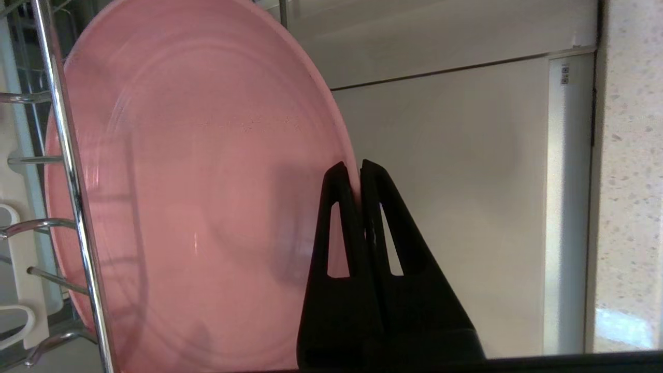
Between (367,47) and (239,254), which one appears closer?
(239,254)

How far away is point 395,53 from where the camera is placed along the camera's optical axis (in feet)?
1.143

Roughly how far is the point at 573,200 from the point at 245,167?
0.268 metres

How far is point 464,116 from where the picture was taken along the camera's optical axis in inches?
12.59

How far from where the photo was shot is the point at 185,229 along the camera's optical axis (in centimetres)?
20.4

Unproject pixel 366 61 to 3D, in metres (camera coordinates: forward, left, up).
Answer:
(0.367, -0.039, 0.140)

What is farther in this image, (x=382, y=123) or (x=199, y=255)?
(x=382, y=123)

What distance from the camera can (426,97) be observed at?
1.107 feet

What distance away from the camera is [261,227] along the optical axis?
18.5 cm

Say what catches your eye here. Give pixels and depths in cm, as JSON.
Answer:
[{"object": "upright salmon-pink round plate", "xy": [197, 197], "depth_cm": 20.0}]

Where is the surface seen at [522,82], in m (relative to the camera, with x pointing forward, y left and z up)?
(0.286, -0.164, 0.092)

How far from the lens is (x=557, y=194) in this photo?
286mm

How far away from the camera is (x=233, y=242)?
19.5 cm

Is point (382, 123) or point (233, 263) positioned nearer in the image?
point (233, 263)

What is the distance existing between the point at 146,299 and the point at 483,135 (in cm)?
29.9

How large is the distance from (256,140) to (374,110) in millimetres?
223

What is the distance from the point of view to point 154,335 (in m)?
0.197

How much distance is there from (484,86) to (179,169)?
0.264m
